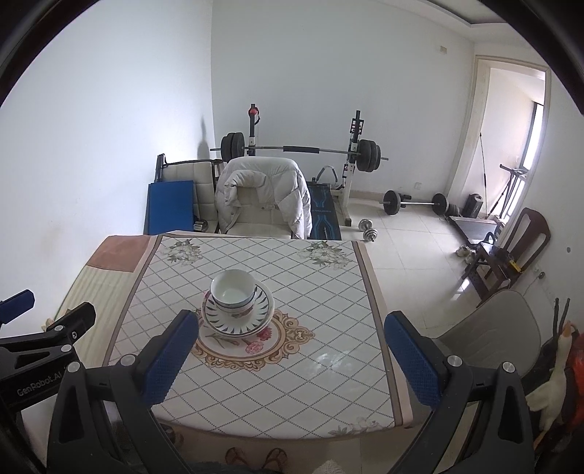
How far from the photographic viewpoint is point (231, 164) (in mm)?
1229

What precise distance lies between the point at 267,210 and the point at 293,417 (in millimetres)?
1163

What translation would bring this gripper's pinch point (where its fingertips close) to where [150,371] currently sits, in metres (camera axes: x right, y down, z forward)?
(-0.055, 0.012, -0.063)

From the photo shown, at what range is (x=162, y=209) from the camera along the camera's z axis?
1203mm

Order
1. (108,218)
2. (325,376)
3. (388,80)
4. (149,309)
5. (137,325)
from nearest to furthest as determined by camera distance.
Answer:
(325,376) → (137,325) → (149,309) → (108,218) → (388,80)

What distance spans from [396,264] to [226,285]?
162.7 cm

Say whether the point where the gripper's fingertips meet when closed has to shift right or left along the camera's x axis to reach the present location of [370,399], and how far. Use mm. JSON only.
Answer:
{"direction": "right", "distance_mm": 195}

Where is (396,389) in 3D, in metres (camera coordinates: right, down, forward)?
(0.271, 0.361, 0.442)

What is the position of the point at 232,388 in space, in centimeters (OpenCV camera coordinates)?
(-13.6, 33.5, 44.8)

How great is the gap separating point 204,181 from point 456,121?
282.4 centimetres

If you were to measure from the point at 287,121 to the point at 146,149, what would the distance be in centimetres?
149.3

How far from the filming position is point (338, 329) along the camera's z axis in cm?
58.6

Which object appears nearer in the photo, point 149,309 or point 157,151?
point 149,309

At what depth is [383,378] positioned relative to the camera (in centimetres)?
47.1

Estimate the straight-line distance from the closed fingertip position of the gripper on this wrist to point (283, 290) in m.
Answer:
0.56

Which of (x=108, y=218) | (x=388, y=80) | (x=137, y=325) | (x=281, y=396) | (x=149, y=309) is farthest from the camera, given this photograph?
(x=388, y=80)

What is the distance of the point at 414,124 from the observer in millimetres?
1970

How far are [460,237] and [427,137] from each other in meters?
1.26

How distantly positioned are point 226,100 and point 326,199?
4.866ft

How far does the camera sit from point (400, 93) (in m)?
1.76

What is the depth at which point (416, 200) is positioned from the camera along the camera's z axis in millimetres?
2607

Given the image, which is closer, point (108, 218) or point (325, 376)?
point (325, 376)

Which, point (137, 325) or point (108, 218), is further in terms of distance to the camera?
point (108, 218)

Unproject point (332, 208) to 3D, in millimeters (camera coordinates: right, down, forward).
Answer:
(397, -369, 2054)

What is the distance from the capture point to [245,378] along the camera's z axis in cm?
47.1

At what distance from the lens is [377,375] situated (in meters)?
0.48

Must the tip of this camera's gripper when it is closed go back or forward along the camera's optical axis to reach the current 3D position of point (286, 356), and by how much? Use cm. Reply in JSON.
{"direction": "forward", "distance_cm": 39.4}
